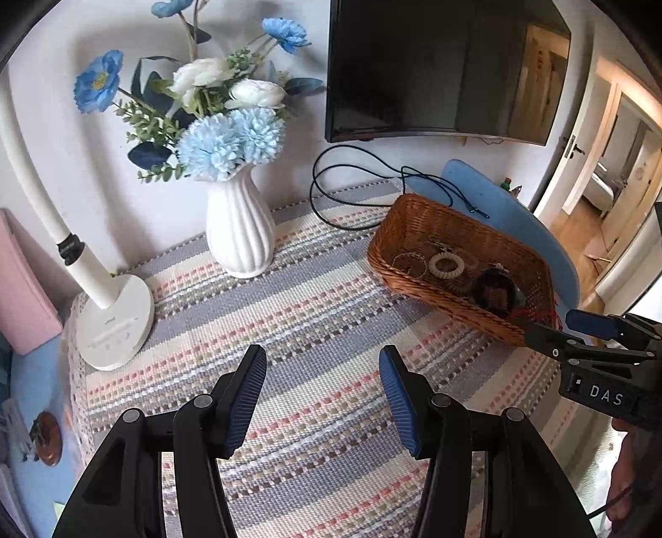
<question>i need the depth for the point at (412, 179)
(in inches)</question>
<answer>Approximately 23.0 inches.</answer>
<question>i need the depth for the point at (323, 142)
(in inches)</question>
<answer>Approximately 16.7 inches.</answer>
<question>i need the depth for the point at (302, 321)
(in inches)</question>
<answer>Approximately 12.7 inches.</answer>
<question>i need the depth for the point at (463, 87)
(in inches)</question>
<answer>Approximately 13.1 inches.</answer>
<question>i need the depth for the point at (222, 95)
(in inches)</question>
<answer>Approximately 8.5 inches.</answer>
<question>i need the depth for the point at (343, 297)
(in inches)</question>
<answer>Approximately 13.8 inches.</answer>
